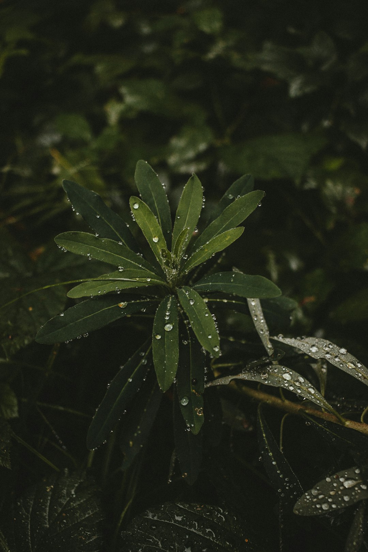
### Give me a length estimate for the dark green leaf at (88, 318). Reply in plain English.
The span of the dark green leaf at (88, 318) along its longest direction is 5.6 cm.

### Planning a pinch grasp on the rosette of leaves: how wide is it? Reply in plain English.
To fit around the rosette of leaves, the fingers should spread 11.0 cm.

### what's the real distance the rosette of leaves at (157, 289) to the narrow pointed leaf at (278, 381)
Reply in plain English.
Measured point to point, the rosette of leaves at (157, 289) and the narrow pointed leaf at (278, 381) are 7.7 cm apart.

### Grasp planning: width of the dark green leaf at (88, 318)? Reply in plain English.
For the dark green leaf at (88, 318), the width is 1.4 cm.

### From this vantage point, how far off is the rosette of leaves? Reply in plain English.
The rosette of leaves sits 21.8 cm from the camera.

